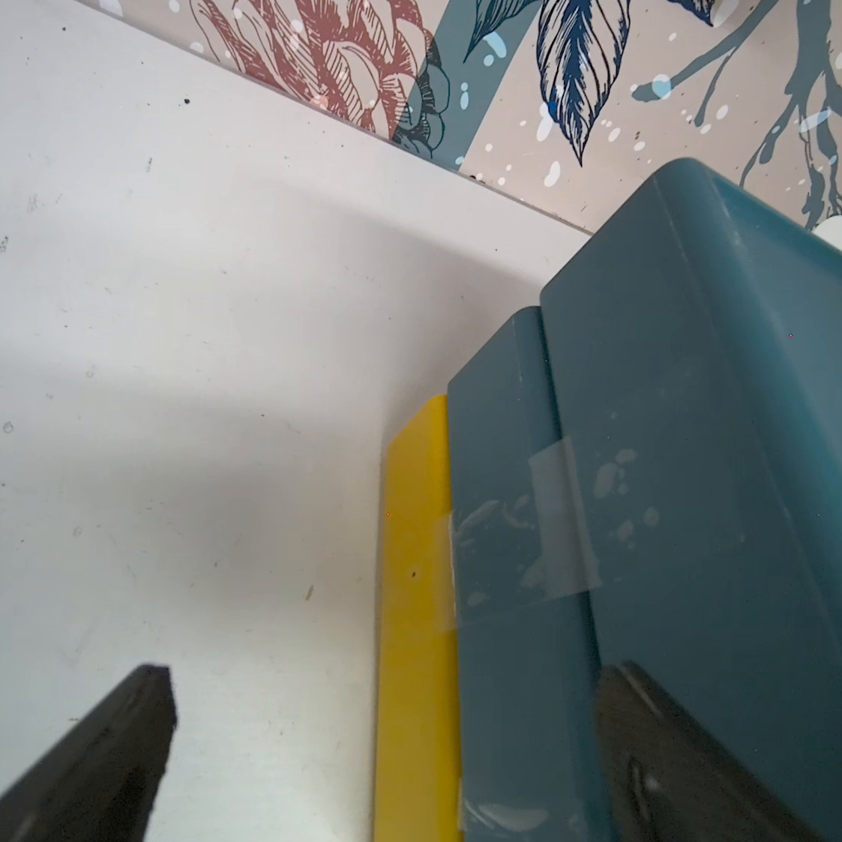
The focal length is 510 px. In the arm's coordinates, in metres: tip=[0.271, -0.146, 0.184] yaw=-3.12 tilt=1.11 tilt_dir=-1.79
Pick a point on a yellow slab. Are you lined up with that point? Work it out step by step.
Yellow slab: pixel (419, 714)
Going straight down, the gripper lands at: (213, 724)
Error right in the picture: about 0.076 m
Error up in the picture: about 0.002 m
Picture right, in the arm's axes = (cos(yaw), sin(yaw)) = (cos(-3.12), sin(-3.12)) = (-1.000, -0.022)
Picture up, in the arm's axes = (-sin(yaw), cos(yaw)) = (0.022, -1.000)
Move = error right * picture right + error up * picture up = 0.076 * (-1.000, -0.022) + 0.002 * (0.022, -1.000) = (-0.076, -0.004) m
Target = tip + move = (0.271, -0.146) + (-0.076, -0.004) = (0.195, -0.150) m
Length of the move = sqrt((-0.076)^2 + (-0.004)^2) = 0.076 m
Lined up (within 0.02 m)? 0.076 >= 0.02, so no
